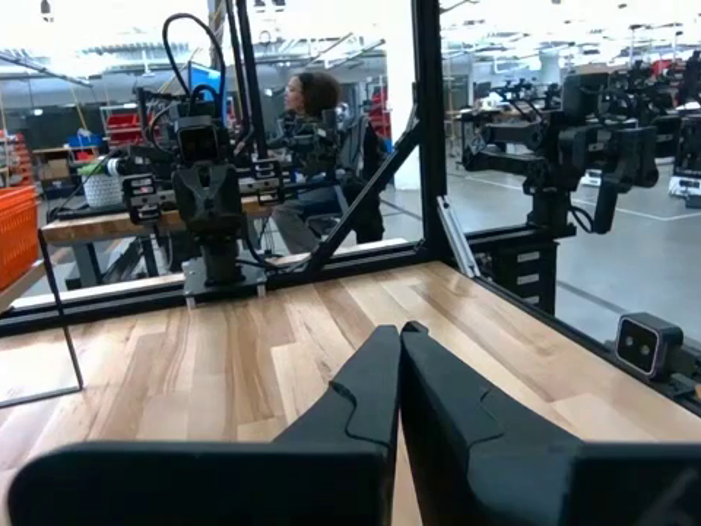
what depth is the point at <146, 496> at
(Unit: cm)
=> 3.4 centimeters
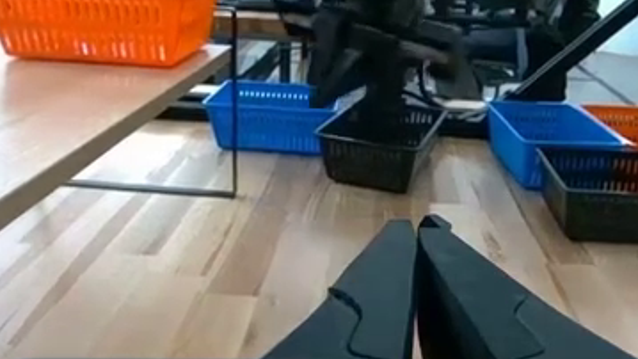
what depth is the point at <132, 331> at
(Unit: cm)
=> 38.2 centimeters
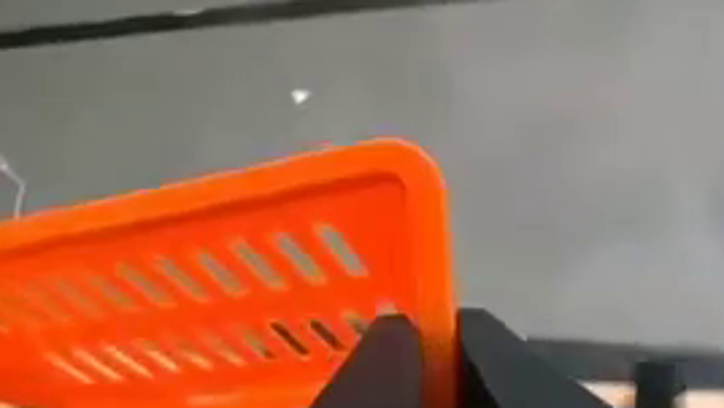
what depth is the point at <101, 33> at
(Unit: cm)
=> 216.5 centimeters
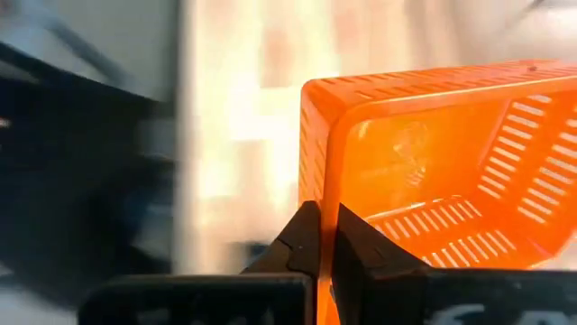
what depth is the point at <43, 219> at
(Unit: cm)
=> 39.3 centimeters
